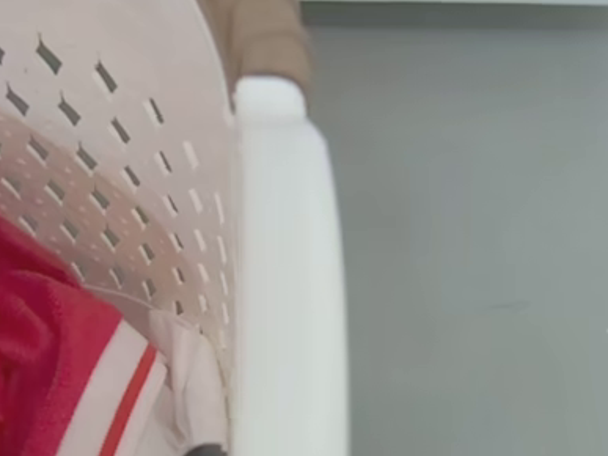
I want to know how far the surface at <483, 195> is from the camera. Answer in inches. Digits only.
Answer: 10.1
Which one is more in the foreground, the surface at <426, 282> or the surface at <54, 121>?
Answer: surface at <54, 121>
The surface at <146, 209> — depth (inches)? Digits only.
Answer: 7.4
Give the depth of the surface at <500, 134> relative to the camera. Answer in inches. Digits only.
Answer: 10.5
Give the depth of the surface at <604, 233> relative to the camera. Answer in inches. Digits only.
Answer: 9.9
What's the distance to the surface at <467, 71> from the camera position (inches)? Digits only.
Answer: 10.9
